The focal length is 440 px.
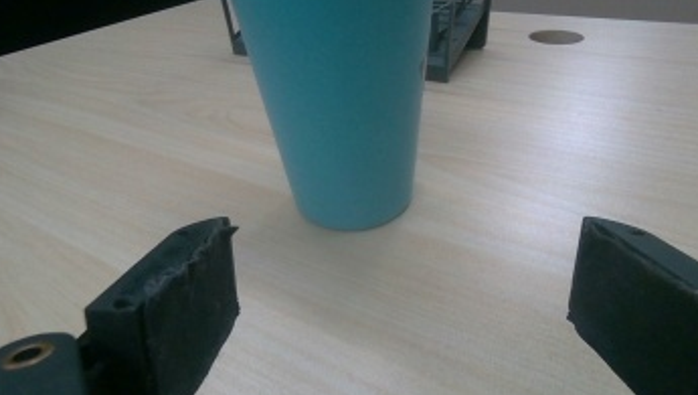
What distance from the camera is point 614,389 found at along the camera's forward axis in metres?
0.13

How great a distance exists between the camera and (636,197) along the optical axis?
212 mm

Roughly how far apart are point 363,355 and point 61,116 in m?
0.33

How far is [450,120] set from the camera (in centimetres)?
29.5

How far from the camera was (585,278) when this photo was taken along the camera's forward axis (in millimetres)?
91

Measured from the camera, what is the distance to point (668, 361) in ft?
0.23

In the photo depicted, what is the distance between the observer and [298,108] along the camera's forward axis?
0.17 meters

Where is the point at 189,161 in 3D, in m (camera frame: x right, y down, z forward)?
(-0.099, -0.023, 0.277)

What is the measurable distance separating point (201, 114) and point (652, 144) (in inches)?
11.90

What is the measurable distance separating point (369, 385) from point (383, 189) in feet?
0.28

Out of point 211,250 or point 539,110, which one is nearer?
point 211,250

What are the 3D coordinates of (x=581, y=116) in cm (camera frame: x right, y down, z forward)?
(15.3, -5.3, 28.4)

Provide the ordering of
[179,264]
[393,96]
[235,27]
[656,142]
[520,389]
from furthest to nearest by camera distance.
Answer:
[235,27]
[656,142]
[393,96]
[520,389]
[179,264]

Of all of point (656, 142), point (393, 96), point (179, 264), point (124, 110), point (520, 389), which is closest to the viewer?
point (179, 264)

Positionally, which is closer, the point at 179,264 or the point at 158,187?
the point at 179,264

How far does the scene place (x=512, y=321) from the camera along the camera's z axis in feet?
0.52

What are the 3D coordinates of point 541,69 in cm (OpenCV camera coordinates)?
(15.7, -10.4, 35.6)

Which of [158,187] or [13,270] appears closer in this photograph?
[13,270]

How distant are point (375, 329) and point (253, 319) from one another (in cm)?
4.7

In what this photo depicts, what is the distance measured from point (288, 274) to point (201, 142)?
0.15 metres

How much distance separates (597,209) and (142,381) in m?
0.21

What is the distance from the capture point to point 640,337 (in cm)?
7.5

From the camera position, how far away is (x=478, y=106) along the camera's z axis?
0.31 meters
